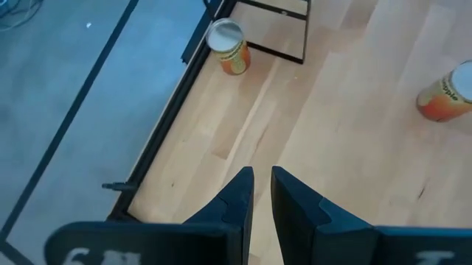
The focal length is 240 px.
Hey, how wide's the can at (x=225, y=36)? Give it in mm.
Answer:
57 mm
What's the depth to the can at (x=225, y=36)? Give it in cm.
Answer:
43.3 cm
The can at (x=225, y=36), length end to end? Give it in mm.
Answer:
111 mm
